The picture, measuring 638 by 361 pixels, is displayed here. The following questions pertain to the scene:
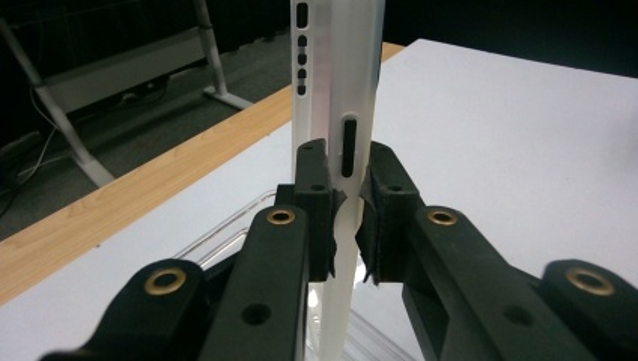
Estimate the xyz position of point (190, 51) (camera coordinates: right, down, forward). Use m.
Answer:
(-0.648, -0.652, 1.639)

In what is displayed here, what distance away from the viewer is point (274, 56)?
2.25 m

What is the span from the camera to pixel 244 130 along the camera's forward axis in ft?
1.41

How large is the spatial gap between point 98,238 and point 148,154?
132.3 cm

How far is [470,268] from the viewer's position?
0.202 feet

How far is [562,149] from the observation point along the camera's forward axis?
34.8 centimetres

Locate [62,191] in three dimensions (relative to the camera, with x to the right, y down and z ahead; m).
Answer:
(-1.078, 0.045, 1.361)

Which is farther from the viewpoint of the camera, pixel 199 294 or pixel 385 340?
pixel 385 340

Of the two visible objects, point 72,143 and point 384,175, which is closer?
point 384,175

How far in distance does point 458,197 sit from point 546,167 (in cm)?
11.0

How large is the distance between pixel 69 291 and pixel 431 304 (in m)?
0.27

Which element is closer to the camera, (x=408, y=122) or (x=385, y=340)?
(x=385, y=340)

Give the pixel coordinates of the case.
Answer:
(342, 91)

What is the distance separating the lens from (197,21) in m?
1.61

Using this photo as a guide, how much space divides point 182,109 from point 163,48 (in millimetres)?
335

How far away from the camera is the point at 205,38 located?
5.251 ft

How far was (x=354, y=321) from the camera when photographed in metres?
0.21

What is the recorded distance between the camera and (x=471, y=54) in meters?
0.54
